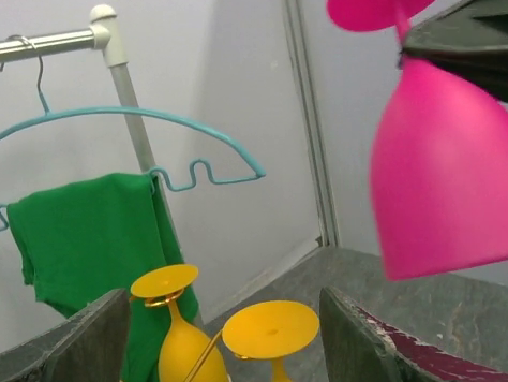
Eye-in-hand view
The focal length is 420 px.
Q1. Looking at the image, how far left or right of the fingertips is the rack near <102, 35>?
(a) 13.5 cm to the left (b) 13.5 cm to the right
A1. (a)

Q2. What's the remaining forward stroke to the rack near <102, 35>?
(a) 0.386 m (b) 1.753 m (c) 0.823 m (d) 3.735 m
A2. (a)

